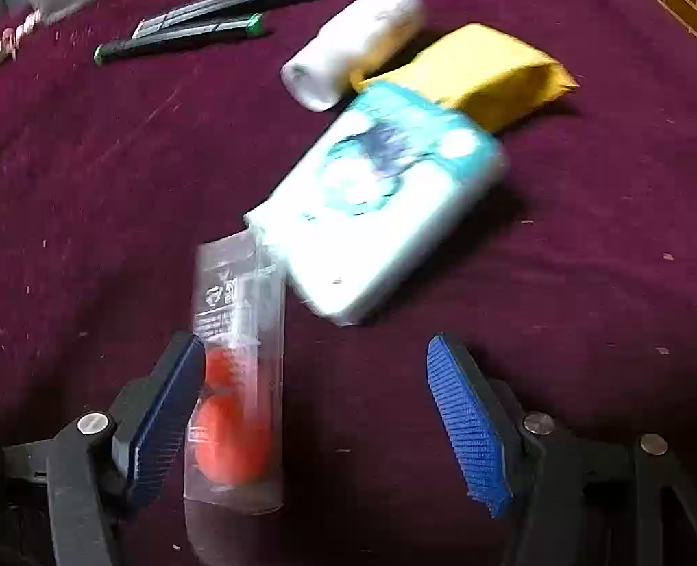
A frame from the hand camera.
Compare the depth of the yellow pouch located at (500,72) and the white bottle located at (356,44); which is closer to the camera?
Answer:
The yellow pouch.
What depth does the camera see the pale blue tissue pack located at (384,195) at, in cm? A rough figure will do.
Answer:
13 cm.
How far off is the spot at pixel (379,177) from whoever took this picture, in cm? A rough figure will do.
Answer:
13 cm.
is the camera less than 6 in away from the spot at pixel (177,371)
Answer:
Yes.
